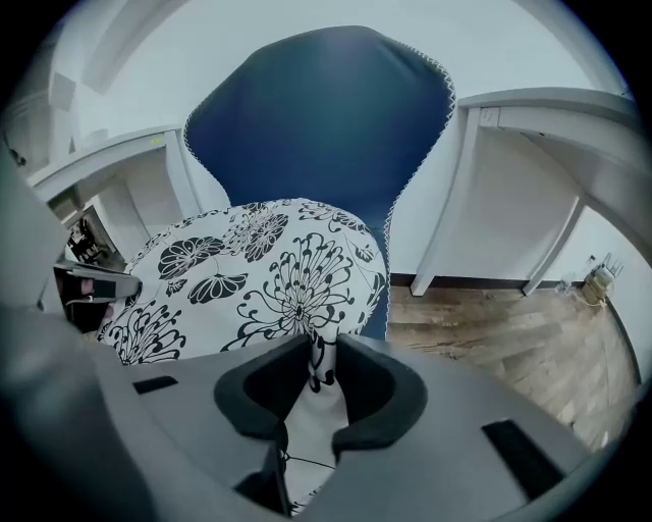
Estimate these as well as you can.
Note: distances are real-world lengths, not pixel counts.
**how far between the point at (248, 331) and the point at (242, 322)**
~1.0 cm

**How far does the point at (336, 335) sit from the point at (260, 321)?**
It's about 7.0 cm.

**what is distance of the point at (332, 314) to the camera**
About 9.8 cm.

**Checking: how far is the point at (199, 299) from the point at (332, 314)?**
It's about 14.1 cm.

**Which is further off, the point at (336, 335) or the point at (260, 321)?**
The point at (260, 321) is farther.

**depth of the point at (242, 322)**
Depth: 12.2 cm.

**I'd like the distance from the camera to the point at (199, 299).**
I'd estimate 13.1 cm.

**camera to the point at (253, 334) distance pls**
Approximately 11.7 cm.

